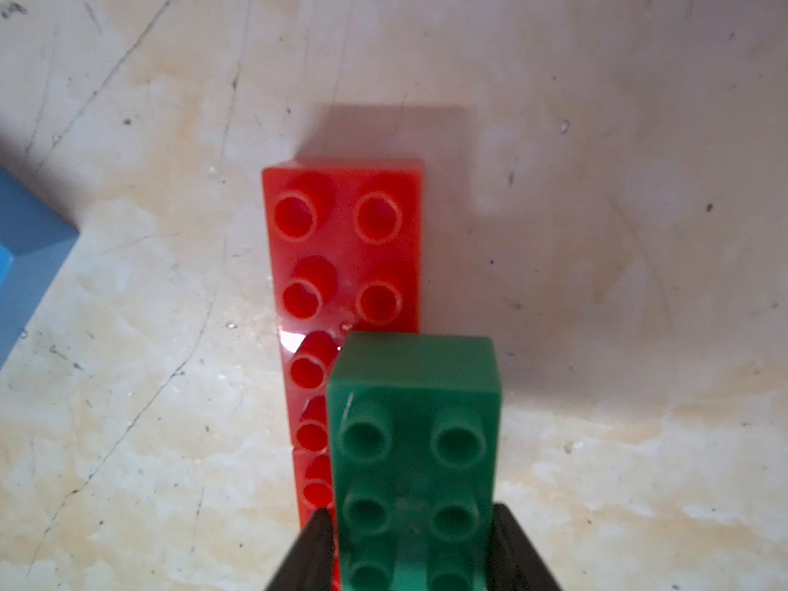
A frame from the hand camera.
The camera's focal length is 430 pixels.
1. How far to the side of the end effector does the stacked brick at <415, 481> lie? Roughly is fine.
Right by 2 millimeters
